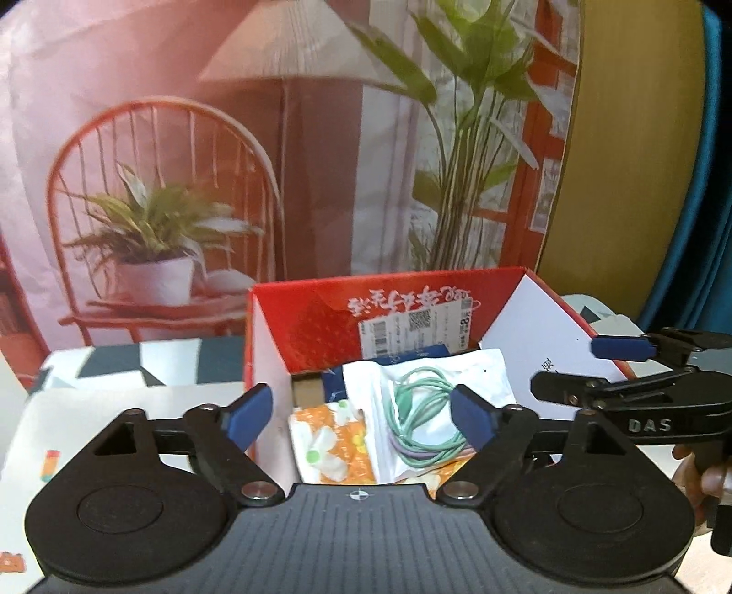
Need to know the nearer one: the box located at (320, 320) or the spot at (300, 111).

box located at (320, 320)

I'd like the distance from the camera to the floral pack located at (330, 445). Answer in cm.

24.3

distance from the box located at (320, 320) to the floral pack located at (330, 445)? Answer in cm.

12.4

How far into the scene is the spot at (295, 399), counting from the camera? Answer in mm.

338

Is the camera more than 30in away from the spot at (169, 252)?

no

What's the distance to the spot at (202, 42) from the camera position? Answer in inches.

11.8

